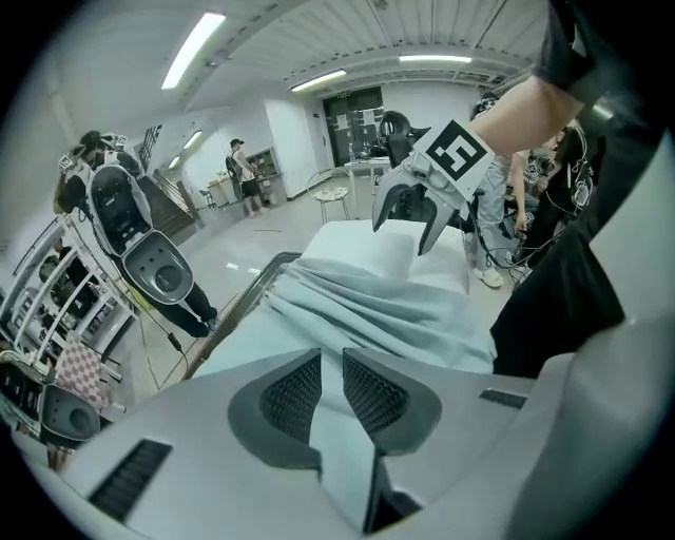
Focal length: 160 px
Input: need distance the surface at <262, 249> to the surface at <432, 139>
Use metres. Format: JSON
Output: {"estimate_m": 2.19}
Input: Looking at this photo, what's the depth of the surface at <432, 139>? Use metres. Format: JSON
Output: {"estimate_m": 0.14}
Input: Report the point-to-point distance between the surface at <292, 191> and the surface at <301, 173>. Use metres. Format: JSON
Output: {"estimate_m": 0.56}
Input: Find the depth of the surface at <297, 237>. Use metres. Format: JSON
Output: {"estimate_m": 2.10}
